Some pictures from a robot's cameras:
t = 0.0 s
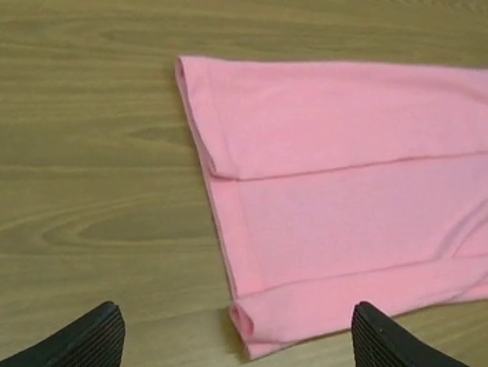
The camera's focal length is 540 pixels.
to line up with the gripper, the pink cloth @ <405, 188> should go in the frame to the left.
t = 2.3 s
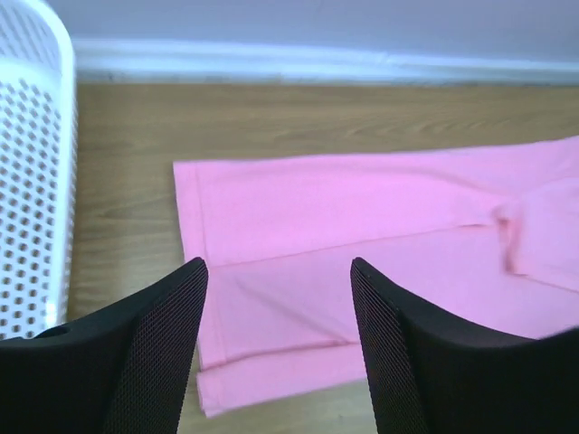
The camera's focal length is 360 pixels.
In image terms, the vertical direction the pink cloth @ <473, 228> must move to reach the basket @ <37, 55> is up.
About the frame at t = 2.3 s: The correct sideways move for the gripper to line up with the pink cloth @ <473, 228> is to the right.
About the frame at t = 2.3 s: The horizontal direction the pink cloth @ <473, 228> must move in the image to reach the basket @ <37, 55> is left.
